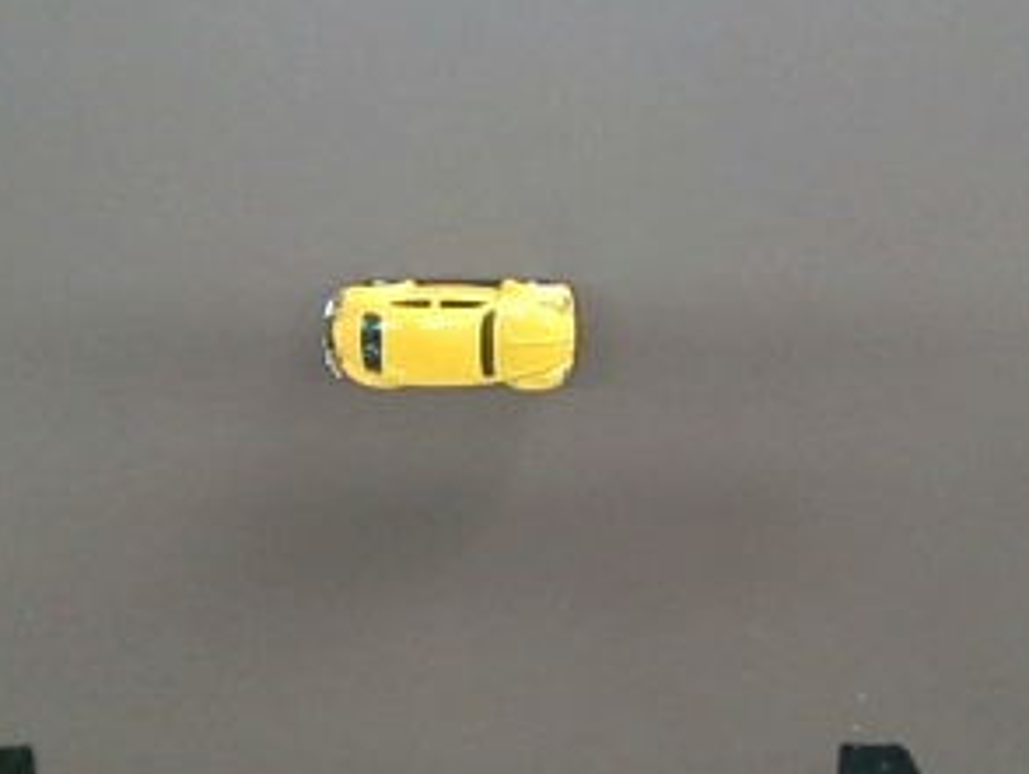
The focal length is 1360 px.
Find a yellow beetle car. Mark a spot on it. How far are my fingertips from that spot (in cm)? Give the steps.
Where the fingertips would meet: at (443, 773), depth ≈ 16.4 cm
Yellow beetle car: at (453, 337), depth ≈ 57.5 cm
Ahead = object depth - fingertip depth = 57.5 - 16.4 = 41.1 cm
Right of the fingertips ≈ -2.2 cm
Down from the fingertips ≈ -3.0 cm
Distance = √(ahead² + right² + down²) = √(41.1² + (-2.2)² + (-3.0)²) = 41.3 cm
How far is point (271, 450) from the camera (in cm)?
62.1
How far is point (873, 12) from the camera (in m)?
0.588
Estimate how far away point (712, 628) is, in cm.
63.8
